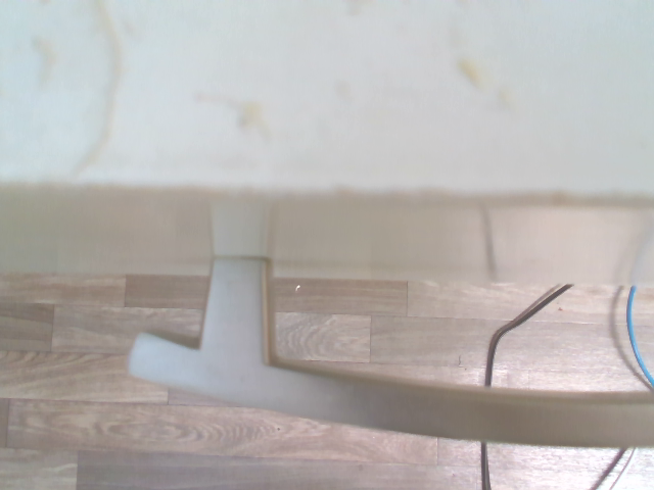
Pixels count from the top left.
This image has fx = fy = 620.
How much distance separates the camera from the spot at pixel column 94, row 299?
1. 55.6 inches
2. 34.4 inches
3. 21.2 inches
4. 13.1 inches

2

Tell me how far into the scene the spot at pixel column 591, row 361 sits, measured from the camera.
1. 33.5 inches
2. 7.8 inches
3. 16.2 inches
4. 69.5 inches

1

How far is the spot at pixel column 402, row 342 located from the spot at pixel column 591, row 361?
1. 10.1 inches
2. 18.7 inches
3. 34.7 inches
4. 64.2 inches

1

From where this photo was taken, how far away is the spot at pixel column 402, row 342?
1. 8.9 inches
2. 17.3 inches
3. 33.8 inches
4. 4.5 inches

3

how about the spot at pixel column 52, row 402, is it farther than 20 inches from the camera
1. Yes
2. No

1

